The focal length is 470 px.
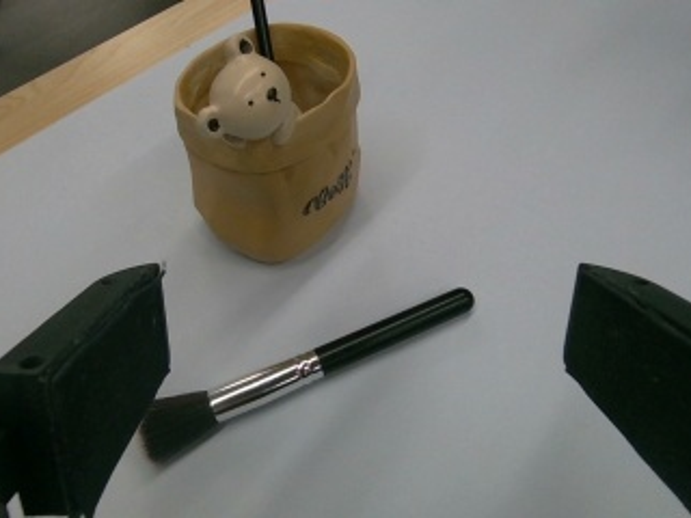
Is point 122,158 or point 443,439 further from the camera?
point 122,158

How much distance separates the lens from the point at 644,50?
12.67 inches

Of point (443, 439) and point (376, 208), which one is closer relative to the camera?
point (443, 439)

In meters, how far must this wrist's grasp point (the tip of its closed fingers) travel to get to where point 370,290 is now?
0.11

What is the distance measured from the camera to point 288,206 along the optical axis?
0.20 meters

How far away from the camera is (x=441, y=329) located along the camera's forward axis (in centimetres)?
20.8

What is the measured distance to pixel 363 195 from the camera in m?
0.25

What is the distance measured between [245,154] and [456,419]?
0.13 m

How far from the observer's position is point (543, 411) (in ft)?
0.62

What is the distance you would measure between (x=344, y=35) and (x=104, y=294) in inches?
12.56

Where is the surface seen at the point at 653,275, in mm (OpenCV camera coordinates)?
(141, 7, 223)

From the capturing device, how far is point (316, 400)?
0.626ft

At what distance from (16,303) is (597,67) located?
0.37 metres

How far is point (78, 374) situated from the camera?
0.204 feet

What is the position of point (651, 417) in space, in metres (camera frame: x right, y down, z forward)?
(0.050, 0.026, 0.079)

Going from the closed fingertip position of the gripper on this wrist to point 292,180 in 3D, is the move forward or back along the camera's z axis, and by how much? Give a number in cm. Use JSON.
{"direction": "forward", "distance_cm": 7.4}

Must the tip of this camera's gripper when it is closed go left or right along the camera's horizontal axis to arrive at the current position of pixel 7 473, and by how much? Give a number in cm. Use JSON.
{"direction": "left", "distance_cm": 4.6}

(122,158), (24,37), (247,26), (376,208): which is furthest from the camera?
(24,37)

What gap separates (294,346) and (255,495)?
0.198 ft

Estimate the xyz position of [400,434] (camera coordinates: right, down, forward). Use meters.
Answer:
(0.021, 0.068, 0.183)

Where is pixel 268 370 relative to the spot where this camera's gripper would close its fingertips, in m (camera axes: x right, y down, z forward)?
(-0.034, 0.038, 0.074)

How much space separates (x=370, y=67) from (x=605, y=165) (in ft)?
0.52

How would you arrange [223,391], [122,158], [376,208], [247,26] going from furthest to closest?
[247,26] → [122,158] → [376,208] → [223,391]

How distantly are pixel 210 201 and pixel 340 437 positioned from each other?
0.11 m

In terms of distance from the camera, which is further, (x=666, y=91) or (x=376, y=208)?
(x=666, y=91)

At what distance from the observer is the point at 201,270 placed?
0.23 m

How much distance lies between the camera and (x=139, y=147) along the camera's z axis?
0.28 metres
